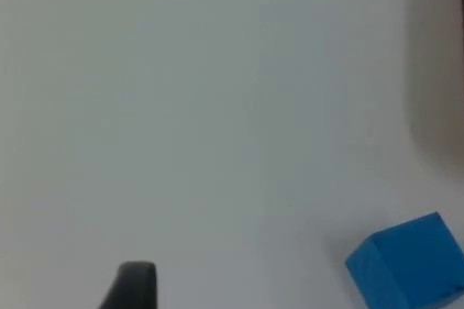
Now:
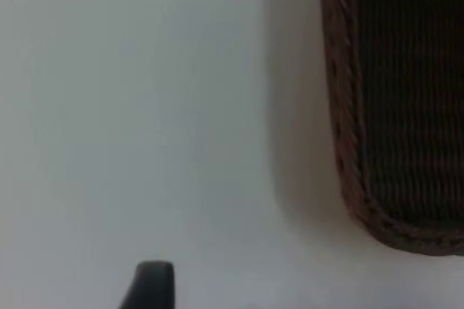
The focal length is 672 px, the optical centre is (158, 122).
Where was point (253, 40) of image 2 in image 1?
[392, 8]
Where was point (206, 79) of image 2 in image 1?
[346, 33]
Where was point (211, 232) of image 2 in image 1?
[342, 150]
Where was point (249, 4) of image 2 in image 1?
out of view
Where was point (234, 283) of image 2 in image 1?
[362, 193]
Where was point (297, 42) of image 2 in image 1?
[434, 13]
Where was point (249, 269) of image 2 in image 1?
[376, 185]
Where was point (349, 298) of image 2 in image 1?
out of view
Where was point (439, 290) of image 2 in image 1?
out of view
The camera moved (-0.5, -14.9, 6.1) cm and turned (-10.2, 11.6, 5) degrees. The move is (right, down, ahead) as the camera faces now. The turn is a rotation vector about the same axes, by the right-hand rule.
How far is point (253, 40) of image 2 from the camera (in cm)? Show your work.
Same point in image 1: (392, 8)
Lens distortion: small
With the camera's turn undone = (392, 8) rotated by (10.2, -11.6, -5) degrees = (239, -126)
Shift in y = -126 − 40 = -166 px
Pixels from centre = -126 − 122 = -248 px
Depth = (focal length × move down − pixels from centre × move ahead) ÷ shift = (672 × (-14.9) − (-248) × 6.1) ÷ (-166) = (-10012.8 − (-1512.8)) ÷ (-166) = -8500 ÷ (-166) = 51.2 cm
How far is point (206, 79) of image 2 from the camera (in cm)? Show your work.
Same point in image 1: (346, 33)
Lens distortion: small
With the camera's turn undone = (346, 33) rotated by (10.2, -11.6, -5) degrees = (196, -98)
Shift in y = -98 − 79 = -177 px
Pixels from centre = -98 − 122 = -220 px
Depth = (focal length × move down − pixels from centre × move ahead) ÷ shift = (672 × (-14.9) − (-220) × 6.1) ÷ (-177) = (-10012.8 − (-1342)) ÷ (-177) = -8670.8 ÷ (-177) = 49.0 cm
